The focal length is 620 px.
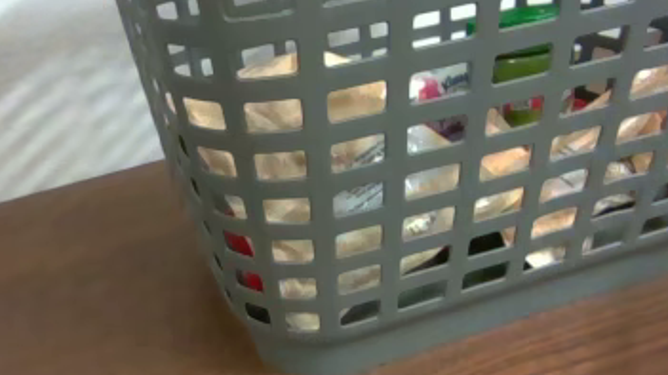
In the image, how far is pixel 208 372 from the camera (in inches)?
13.77

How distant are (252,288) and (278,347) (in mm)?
45

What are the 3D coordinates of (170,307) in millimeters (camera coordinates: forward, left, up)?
(405, 111, -81)

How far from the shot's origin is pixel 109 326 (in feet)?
1.279

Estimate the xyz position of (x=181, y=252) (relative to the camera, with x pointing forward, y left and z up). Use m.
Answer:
(0.466, 0.118, -0.050)

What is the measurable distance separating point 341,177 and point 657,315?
230 millimetres

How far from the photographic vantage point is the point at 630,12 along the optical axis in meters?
0.274

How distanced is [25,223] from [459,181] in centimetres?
40.5

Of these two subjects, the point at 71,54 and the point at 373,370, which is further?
the point at 71,54

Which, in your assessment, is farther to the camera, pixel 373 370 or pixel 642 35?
pixel 373 370

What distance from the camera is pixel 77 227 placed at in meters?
0.512

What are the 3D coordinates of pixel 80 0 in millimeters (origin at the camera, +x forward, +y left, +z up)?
(533, 226, 168)

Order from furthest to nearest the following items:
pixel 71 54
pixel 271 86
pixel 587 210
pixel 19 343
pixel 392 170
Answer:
pixel 71 54 > pixel 19 343 > pixel 587 210 > pixel 392 170 > pixel 271 86

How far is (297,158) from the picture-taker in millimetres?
268

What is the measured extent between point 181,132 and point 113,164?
0.373 m

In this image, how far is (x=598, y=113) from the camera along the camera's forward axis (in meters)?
0.297

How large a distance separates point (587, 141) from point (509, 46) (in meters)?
0.097

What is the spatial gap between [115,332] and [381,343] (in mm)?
174

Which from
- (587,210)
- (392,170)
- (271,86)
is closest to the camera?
(271,86)

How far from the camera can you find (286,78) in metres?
0.231

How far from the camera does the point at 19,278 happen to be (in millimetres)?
443

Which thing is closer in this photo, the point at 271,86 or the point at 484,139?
the point at 271,86

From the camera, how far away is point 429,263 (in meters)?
0.331
